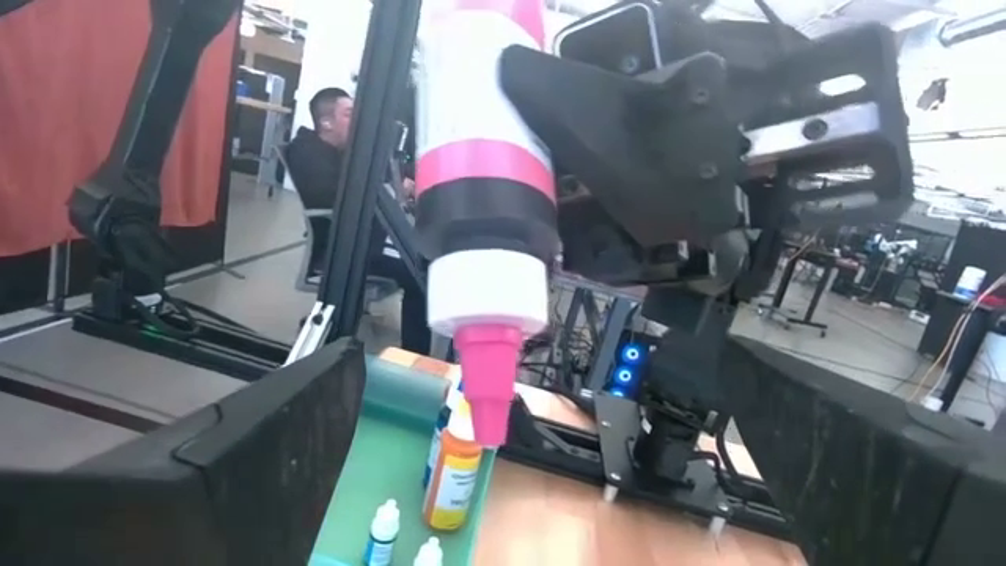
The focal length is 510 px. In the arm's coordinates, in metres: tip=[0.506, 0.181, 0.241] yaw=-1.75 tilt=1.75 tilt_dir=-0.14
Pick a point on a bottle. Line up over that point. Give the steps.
Bottle: pixel (480, 175)
Going straight down, the gripper lands at: (548, 365)
Offset right in the picture ≈ -0.023 m
Offset up in the picture ≈ 0.006 m
Picture right, in the arm's axes = (cos(yaw), sin(yaw)) = (cos(-1.75), sin(-1.75)) = (-0.178, -0.984)
Picture up, in the arm's axes = (-sin(yaw), cos(yaw)) = (0.984, -0.178)
Move = offset right * picture right + offset up * picture up = -0.023 * (-0.178, -0.984) + 0.006 * (0.984, -0.178) = (0.010, 0.022) m
Target = tip + move = (0.506, 0.181) + (0.010, 0.022) = (0.516, 0.203) m
Distance to move = sqrt(0.010^2 + 0.022^2) = 0.024 m
Lined up already (within 0.02 m)? 0.024 >= 0.02, so no
